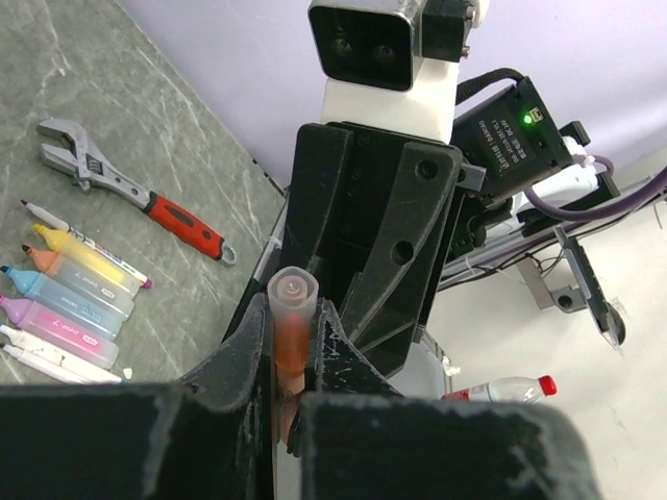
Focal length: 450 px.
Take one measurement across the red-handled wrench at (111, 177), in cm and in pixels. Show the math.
True size ≈ 25.4 cm
Opposite edges: (36, 127), (235, 261)
Size in pixels = √((235 - 36)² + (261 - 127)²) = 240 px
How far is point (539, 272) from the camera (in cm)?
84.2
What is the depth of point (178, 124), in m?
0.615
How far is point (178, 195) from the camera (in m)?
0.552
